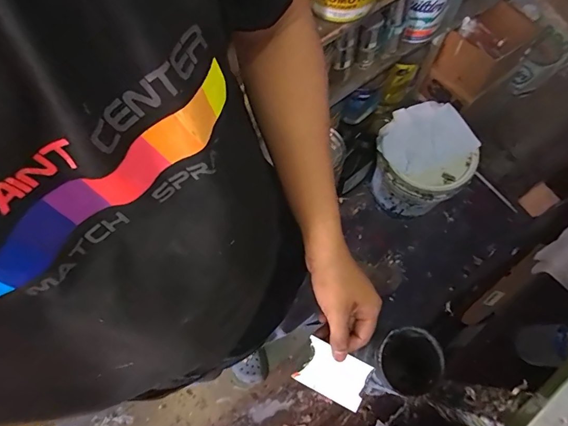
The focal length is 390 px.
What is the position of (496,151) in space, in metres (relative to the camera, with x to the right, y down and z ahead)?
(0.832, -0.242, 1.471)

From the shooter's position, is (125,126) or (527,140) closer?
(125,126)

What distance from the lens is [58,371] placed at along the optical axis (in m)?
0.256

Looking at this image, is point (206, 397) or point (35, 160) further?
point (206, 397)

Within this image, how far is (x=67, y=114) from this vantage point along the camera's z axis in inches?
6.70

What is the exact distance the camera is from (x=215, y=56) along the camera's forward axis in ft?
0.705

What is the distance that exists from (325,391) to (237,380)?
0.896 meters

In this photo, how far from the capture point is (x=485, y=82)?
1.216 metres

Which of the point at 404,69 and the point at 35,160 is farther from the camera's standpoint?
the point at 404,69

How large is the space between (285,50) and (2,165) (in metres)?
0.243

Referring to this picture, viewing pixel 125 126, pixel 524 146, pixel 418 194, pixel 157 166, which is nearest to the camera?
pixel 125 126

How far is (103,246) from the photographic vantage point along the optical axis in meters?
0.237

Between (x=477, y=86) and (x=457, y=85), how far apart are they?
6.8 centimetres

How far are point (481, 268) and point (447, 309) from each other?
222 millimetres

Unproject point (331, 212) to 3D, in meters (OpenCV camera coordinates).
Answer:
(0.050, -0.001, 0.403)

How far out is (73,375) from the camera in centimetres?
26.7

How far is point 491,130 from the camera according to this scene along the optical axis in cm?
148.1

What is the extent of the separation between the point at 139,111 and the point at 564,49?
5.506 feet

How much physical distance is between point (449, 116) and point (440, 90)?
0.735ft

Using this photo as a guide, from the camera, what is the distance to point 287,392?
1.216 metres

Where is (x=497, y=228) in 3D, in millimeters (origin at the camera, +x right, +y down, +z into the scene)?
(769, 56, 1350)

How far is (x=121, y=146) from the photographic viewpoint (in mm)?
201

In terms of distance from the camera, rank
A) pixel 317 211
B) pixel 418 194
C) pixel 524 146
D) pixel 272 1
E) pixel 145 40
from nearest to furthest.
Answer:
pixel 145 40 → pixel 272 1 → pixel 317 211 → pixel 418 194 → pixel 524 146
